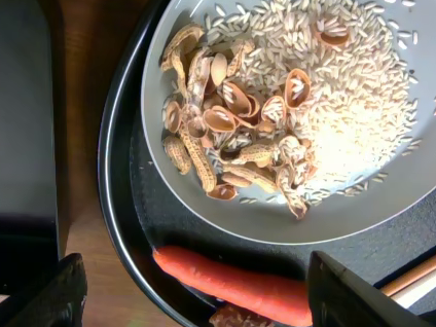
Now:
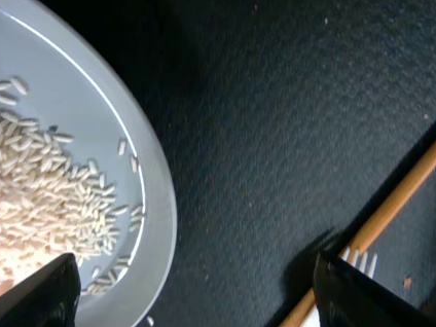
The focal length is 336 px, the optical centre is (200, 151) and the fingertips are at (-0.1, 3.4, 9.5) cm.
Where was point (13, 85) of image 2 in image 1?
[412, 36]
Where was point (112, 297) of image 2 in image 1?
[356, 201]
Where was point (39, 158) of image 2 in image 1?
[396, 88]
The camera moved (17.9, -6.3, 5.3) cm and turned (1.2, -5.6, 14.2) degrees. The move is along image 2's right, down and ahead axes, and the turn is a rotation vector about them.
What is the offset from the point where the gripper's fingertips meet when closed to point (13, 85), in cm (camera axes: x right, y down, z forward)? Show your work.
Match in image 1: (412, 36)
Lens distortion: small
Without the rotation = (412, 36) rotated by (-1.2, 5.6, -14.2) degrees = (422, -19)
Parallax in x = 422 − 13 = 409 px
Pixels from centre = 422 − 200 = 222 px
Depth = (focal length × move right − pixels from centre × move ahead) ÷ parallax = (336 × 17.9 − 222 × 5.3) ÷ 409 = (6014.4 − 1176.6) ÷ 409 = 4837.8 ÷ 409 = 11.8 cm
Right of the camera = (x − centre x) × depth ÷ focal length = (13 − 200) × 11.8 ÷ 336 = -6.6 cm
Down from the camera = (y − centre y) × depth ÷ focal length = (85 − 151) × 11.8 ÷ 336 = -2.3 cm
Offset = (right, down, depth) − fingertips = (-6.6, -2.3, 11.8) − (-0.1, 3.4, 9.5) = (-6.5, -5.7, 2.3) cm
Would the fingertips close on that exact spot? no
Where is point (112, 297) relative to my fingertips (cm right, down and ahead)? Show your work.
Match in image 1: (356, 201)
Lens distortion: small
Without the rotation = (356, 201) rotated by (-1.2, 5.6, -14.2) degrees = (407, 165)
Parallax in x = 407 − 112 = 295 px
Pixels from centre = 407 − 200 = 207 px
Depth = (focal length × move right − pixels from centre × move ahead) ÷ parallax = (336 × 17.9 − 207 × 5.3) ÷ 295 = (6014.4 − 1097.1) ÷ 295 = 4917.3 ÷ 295 = 16.7 cm
Right of the camera = (x − centre x) × depth ÷ focal length = (112 − 200) × 16.7 ÷ 336 = -4.4 cm
Down from the camera = (y − centre y) × depth ÷ focal length = (297 − 151) × 16.7 ÷ 336 = 7.3 cm
Offset = (right, down, depth) − fingertips = (-4.4, 7.3, 16.7) − (-0.1, 3.4, 9.5) = (-4.3, 3.9, 7.2) cm
Would the fingertips close on that exact spot? no
